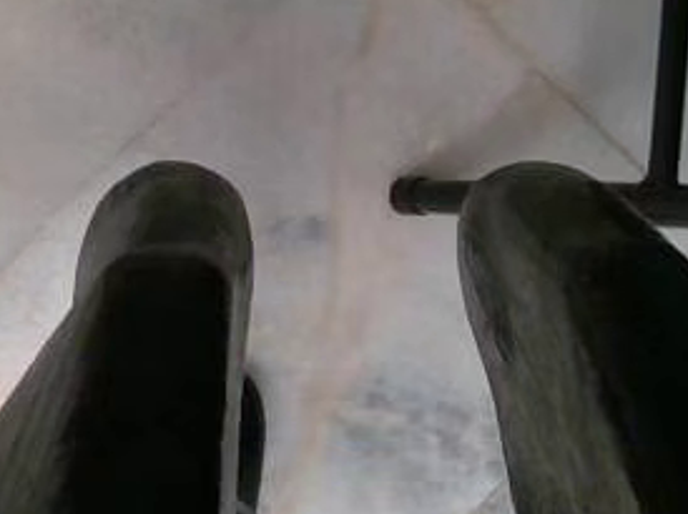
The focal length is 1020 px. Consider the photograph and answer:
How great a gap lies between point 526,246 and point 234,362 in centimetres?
2.8

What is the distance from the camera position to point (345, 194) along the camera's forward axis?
2.074ft

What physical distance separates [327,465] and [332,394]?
43 mm

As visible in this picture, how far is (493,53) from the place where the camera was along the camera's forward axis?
635 mm

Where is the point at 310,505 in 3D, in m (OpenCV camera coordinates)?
(-0.022, 0.150, 0.641)

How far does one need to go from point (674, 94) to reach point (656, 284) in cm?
44.4

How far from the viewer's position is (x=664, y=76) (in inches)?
19.48

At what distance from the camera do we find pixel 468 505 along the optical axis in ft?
2.137

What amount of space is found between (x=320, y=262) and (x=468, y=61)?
0.154 m

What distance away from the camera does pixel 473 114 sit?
0.637m

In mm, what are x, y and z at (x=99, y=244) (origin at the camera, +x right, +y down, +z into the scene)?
(-22, -1, 91)

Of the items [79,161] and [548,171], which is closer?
[548,171]

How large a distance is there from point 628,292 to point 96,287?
0.129 feet

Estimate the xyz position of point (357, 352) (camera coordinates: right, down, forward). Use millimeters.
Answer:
(7, 57, 639)

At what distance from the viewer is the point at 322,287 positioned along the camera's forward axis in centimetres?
63.4

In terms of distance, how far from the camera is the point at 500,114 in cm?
63.8

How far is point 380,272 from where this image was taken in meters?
0.637

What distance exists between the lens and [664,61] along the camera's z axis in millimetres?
496

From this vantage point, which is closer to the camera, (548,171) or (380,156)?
(548,171)

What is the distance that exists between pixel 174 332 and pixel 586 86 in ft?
1.975
